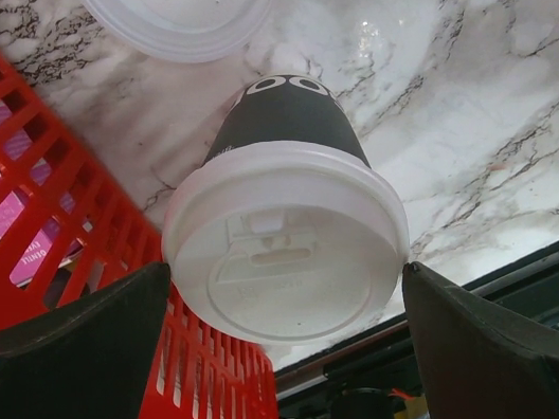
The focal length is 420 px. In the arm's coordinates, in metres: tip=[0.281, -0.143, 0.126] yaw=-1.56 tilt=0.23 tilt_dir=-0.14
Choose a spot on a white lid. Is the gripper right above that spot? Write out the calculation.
White lid: pixel (286, 247)
Going straight down, the gripper lands at: (284, 267)
Error right in the image ≈ 0.001 m
Error up in the image ≈ 0.016 m
Image right, in the arm's axes = (cos(yaw), sin(yaw)) = (cos(-1.56), sin(-1.56)) = (0.011, -1.000)
Image up, in the arm's axes = (-sin(yaw), cos(yaw)) = (1.000, 0.011)
Move = error right × image right + error up × image up = 0.001 × (0.011, -1.000) + 0.016 × (1.000, 0.011) = (0.016, -0.001) m
Goal = tip + move = (0.281, -0.143) + (0.016, -0.001) = (0.297, -0.144) m
Distance to move = √(0.016² + (-0.001)²) = 0.016 m
Lined up (within 0.02 m)? 0.016 < 0.02, so yes
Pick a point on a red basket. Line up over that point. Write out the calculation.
Red basket: pixel (201, 364)
Going straight down, the gripper lands at: (284, 267)
Error right in the image ≈ -0.056 m
Error up in the image ≈ -0.126 m
Image right, in the arm's axes = (cos(yaw), sin(yaw)) = (cos(-1.56), sin(-1.56)) = (0.011, -1.000)
Image up, in the arm's axes = (-sin(yaw), cos(yaw)) = (1.000, 0.011)
Move = error right × image right + error up × image up = -0.056 × (0.011, -1.000) + (-0.126) × (1.000, 0.011) = (-0.127, 0.055) m
Goal = tip + move = (0.281, -0.143) + (-0.127, 0.055) = (0.154, -0.088) m
Distance to move = √((-0.127)² + 0.055²) = 0.138 m
Already lined up (within 0.02 m)? 0.138 ≥ 0.02, so no
